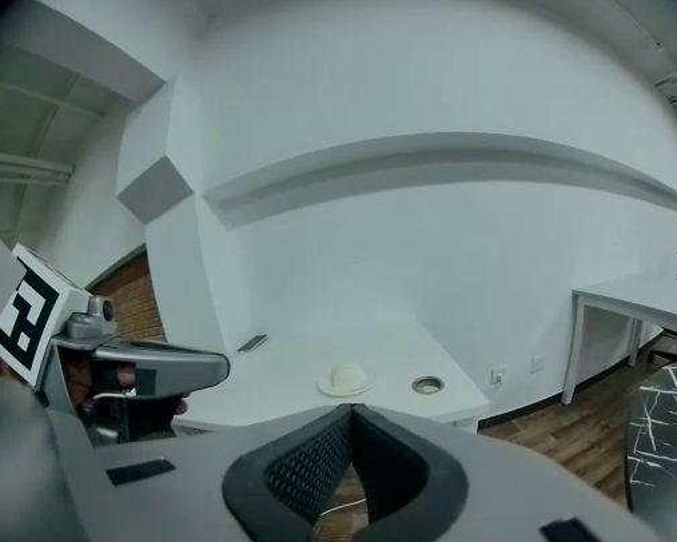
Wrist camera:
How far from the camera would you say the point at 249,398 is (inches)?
Close to 16.5in.
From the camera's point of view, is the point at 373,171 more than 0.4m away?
Yep
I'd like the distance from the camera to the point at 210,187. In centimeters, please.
Around 78.7cm.
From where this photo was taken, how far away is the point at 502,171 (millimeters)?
Depth: 761mm.
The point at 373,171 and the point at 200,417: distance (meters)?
Looks like 1.031m.
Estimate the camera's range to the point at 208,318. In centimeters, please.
I'd say 76.8cm.
